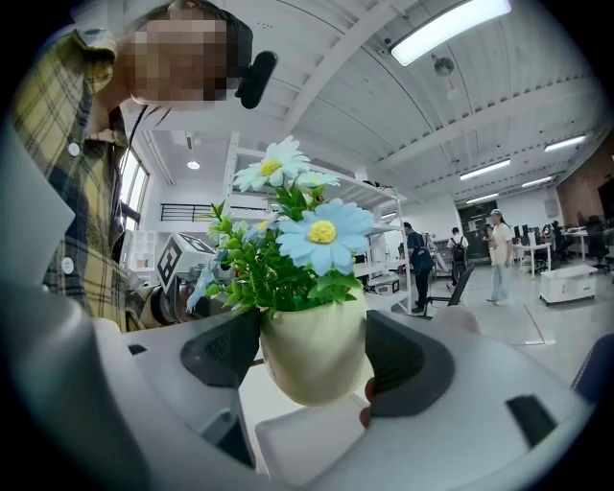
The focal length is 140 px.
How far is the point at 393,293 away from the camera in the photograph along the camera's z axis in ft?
5.360

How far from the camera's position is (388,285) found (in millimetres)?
1652

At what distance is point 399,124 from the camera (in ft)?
6.354
